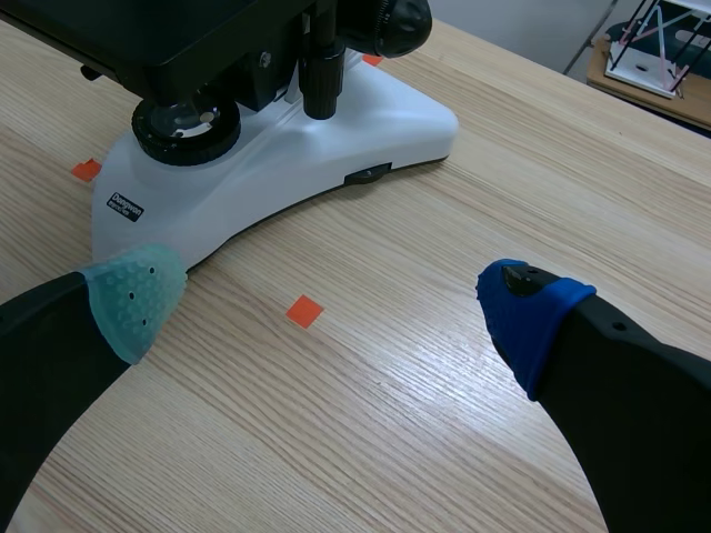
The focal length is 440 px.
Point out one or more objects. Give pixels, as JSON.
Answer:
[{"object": "ring", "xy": [187, 128]}]

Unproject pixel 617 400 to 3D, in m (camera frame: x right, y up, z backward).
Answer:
(0.045, -0.024, -0.076)

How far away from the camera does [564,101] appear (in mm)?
446

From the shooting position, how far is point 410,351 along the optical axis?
29.7cm

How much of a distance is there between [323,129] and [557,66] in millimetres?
1242

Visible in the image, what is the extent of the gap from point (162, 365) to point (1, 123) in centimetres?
26.8

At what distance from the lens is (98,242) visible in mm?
274

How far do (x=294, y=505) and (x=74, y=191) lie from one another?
11.13 inches

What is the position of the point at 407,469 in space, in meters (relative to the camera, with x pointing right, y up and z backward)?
(0.027, -0.123, -0.259)

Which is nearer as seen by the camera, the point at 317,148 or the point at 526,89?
the point at 317,148

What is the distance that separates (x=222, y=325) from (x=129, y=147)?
0.13 m

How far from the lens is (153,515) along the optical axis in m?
0.23

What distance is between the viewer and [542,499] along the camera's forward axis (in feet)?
0.84

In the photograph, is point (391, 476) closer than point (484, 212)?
Yes

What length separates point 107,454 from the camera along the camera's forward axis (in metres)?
0.25

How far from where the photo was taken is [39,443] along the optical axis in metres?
0.08

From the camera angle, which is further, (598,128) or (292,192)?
(598,128)

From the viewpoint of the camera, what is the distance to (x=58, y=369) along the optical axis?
84 millimetres
